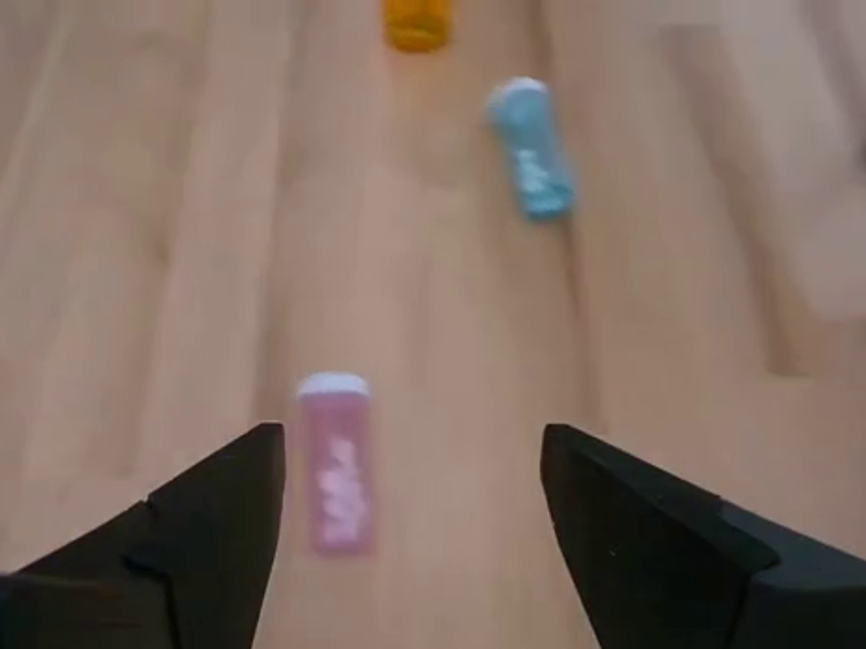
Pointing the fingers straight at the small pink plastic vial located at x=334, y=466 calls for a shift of two centimetres to the left and seven centimetres down.
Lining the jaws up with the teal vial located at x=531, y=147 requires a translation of seven centimetres to the right and four centimetres up.
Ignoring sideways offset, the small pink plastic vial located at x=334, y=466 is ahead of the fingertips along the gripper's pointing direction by eleven centimetres.
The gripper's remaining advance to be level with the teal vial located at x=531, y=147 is twenty centimetres.
